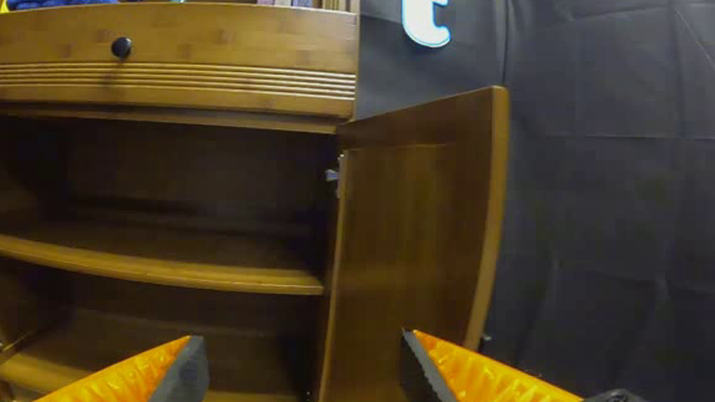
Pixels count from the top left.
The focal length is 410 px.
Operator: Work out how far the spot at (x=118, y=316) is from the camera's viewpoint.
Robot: 773mm
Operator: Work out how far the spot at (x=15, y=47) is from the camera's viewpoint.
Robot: 347mm
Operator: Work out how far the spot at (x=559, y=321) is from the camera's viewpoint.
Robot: 1001mm
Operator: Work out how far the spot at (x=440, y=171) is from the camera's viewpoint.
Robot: 273mm
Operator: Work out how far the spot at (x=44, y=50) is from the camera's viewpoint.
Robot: 362mm
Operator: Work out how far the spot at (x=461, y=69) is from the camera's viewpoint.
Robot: 1191mm
